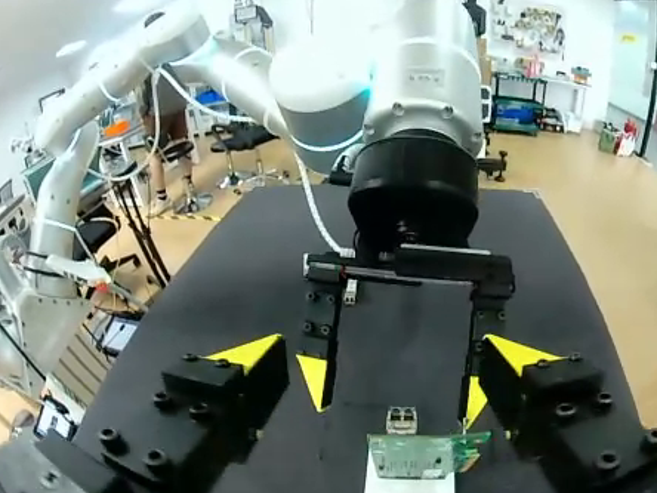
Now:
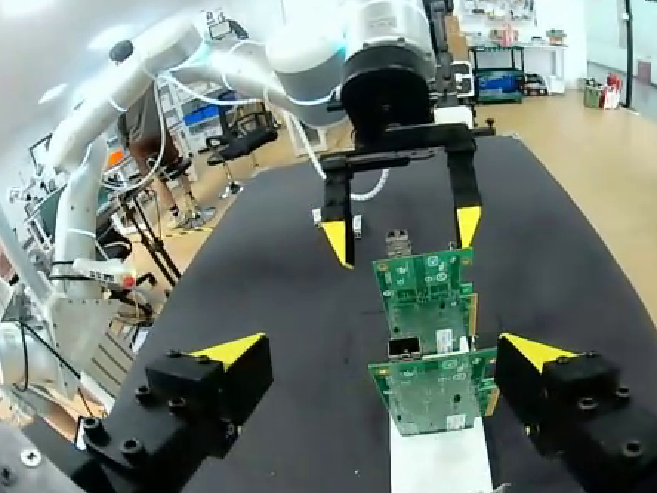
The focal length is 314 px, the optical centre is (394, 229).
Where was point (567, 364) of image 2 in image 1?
on the gripper
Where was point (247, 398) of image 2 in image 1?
on the gripper
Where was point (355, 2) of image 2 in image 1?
[394, 33]
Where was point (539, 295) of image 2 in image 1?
hidden
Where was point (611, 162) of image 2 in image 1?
[618, 213]
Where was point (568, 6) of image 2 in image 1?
[598, 46]
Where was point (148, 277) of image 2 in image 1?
[133, 258]
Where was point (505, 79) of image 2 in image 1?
[523, 110]
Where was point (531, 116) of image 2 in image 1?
[544, 152]
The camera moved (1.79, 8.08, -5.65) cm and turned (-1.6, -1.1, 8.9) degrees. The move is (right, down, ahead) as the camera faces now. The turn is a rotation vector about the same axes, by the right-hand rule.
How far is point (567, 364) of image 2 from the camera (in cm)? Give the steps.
Same point in image 1: it moves with the camera, so can't triangulate
Depth by eye ≈ 6.7 cm
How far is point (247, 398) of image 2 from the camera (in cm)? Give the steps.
Same point in image 1: it moves with the camera, so can't triangulate
Depth by eye ≈ 8.0 cm
